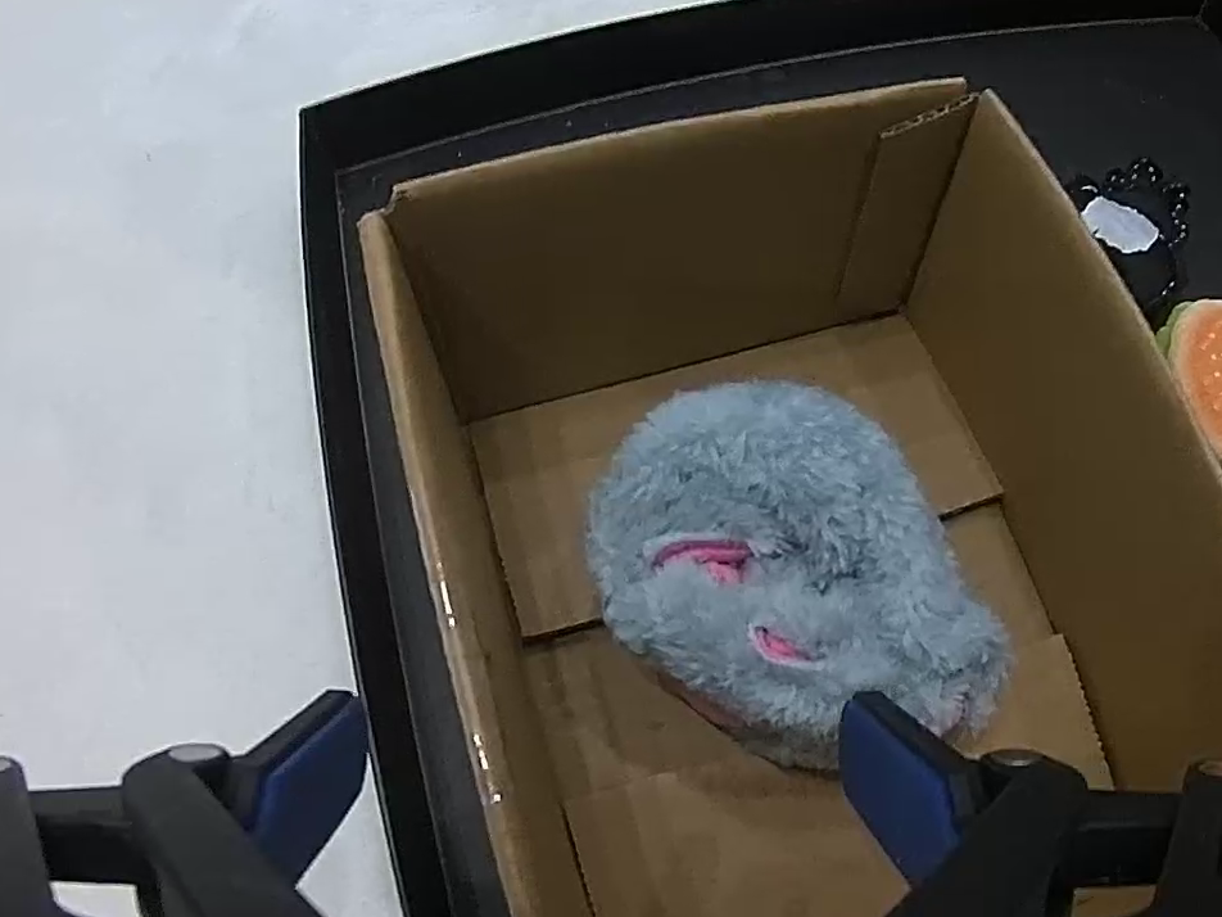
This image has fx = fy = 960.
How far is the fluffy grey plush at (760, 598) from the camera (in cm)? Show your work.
Real size: about 6.8 cm
Opposite edges: (647, 664), (927, 502)
Apparent size = sqrt((927 - 647)^2 + (664 - 502)^2) = 323 px
Distance = focal length * real size / apparent size = 960 * 6.8 / 323 = 20.2 cm
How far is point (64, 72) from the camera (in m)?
0.412
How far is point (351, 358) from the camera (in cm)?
30.6
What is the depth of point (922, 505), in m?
0.193
